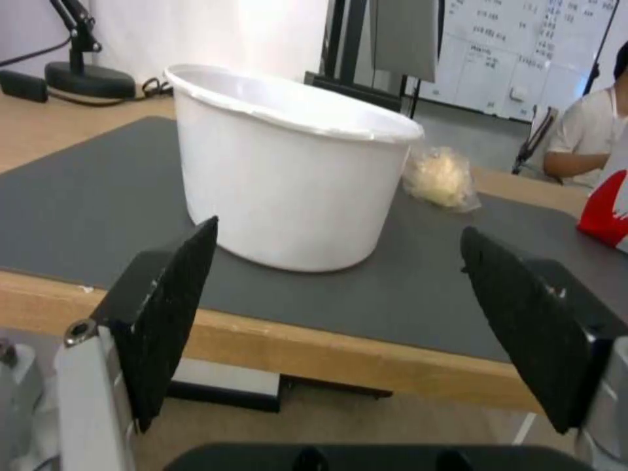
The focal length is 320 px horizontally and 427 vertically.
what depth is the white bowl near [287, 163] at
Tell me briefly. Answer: Close to 21.7 cm.
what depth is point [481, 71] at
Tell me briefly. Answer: Close to 279.7 cm.
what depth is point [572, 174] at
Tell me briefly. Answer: Close to 174.2 cm.
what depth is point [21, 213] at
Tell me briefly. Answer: Close to 24.6 cm.
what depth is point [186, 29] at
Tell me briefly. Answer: Close to 74.5 cm.
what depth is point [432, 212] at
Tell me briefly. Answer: Close to 45.2 cm.
